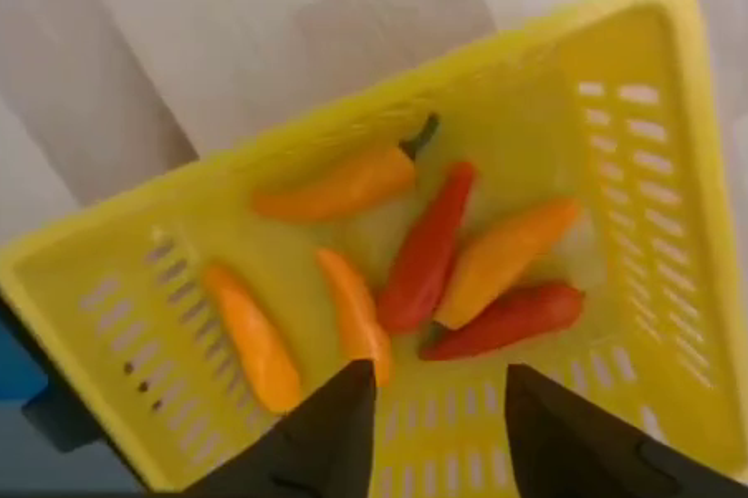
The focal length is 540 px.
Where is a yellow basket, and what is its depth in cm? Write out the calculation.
Position in the image: (641, 187)
Endpoints: (60, 370), (732, 223)
Apparent size = √((732 − 60)² + (370 − 223)²) = 688 px
Actual size ≈ 15.0 cm
Distance = focal length × actual size ÷ apparent size = 540 × 15.0 ÷ 688 = 11.8 cm
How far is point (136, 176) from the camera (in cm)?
16.9
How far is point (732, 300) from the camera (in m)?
0.103
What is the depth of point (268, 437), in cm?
7.1
